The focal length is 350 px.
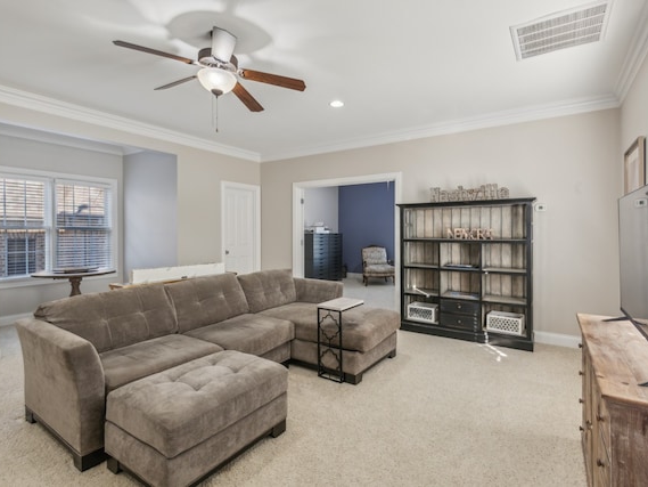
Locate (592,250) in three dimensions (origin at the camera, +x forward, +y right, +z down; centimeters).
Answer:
(353, 276, 7)

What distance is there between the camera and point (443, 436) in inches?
83.5

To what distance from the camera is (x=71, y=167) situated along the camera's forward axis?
5.47 meters

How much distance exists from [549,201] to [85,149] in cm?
648

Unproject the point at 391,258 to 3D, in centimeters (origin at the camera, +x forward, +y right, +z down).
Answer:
(891, 172, 38)

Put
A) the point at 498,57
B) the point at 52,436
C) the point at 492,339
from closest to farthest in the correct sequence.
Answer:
the point at 52,436 → the point at 498,57 → the point at 492,339

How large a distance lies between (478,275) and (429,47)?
2.53m

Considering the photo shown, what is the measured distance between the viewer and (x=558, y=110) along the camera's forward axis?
361cm

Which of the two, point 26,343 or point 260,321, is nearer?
point 26,343

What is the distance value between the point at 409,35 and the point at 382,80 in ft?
2.37

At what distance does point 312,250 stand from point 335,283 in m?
4.08

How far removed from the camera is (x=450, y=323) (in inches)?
159

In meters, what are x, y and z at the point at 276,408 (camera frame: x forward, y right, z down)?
(2.09, -0.28, 0.97)

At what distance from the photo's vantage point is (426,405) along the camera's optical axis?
249cm

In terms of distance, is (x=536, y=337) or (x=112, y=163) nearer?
(x=536, y=337)

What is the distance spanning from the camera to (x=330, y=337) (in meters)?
3.00

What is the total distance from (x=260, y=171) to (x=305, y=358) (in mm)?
3903

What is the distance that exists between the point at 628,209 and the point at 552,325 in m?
2.63

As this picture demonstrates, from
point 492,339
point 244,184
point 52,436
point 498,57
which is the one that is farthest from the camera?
point 244,184

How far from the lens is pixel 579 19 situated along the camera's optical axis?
2.18 meters

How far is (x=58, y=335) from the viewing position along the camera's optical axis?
77.3 inches

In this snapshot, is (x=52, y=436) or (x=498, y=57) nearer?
(x=52, y=436)

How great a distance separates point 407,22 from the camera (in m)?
2.24
